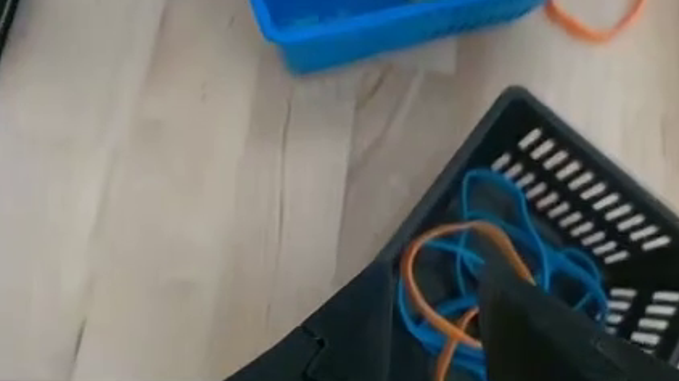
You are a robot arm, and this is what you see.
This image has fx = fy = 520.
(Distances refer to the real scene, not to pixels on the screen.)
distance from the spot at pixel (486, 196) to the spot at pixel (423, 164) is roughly 0.033 m
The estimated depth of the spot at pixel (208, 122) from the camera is 0.235 m.
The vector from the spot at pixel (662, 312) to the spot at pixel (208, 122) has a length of 0.206 m.
